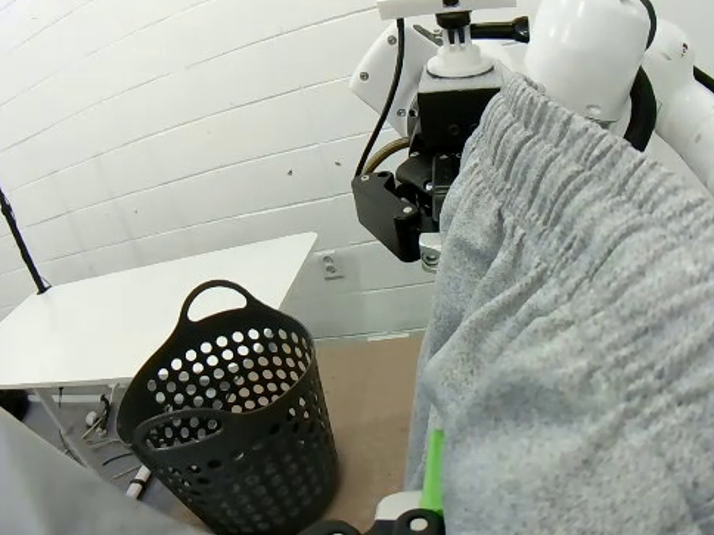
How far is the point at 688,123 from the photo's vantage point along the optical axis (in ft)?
2.00

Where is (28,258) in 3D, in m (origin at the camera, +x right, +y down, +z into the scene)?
(-1.138, -0.042, 1.610)

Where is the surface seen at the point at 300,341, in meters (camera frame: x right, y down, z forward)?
(-0.065, 0.084, 0.603)

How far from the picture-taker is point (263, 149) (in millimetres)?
1792

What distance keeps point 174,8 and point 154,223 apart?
32.49 inches

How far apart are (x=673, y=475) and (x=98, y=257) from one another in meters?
2.34

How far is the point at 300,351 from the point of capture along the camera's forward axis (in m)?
0.61

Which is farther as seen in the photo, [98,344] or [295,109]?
[295,109]

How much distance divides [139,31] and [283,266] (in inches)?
43.54

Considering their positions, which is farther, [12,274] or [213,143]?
[12,274]

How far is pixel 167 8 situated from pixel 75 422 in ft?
6.42

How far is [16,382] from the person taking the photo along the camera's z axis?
110.8cm

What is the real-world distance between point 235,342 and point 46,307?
1.17 metres

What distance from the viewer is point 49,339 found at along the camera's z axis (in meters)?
1.27

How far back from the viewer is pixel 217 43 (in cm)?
165.6

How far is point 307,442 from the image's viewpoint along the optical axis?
0.54 metres

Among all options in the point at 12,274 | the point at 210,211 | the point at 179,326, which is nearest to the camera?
the point at 179,326

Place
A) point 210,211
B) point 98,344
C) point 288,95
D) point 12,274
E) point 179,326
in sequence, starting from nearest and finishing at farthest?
point 179,326 → point 98,344 → point 288,95 → point 210,211 → point 12,274

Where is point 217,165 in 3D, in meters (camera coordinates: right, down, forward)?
(-0.498, -0.366, 1.843)

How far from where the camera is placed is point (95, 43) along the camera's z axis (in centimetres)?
170.0

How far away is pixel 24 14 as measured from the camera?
1.67 metres

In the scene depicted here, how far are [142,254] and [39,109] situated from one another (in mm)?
759
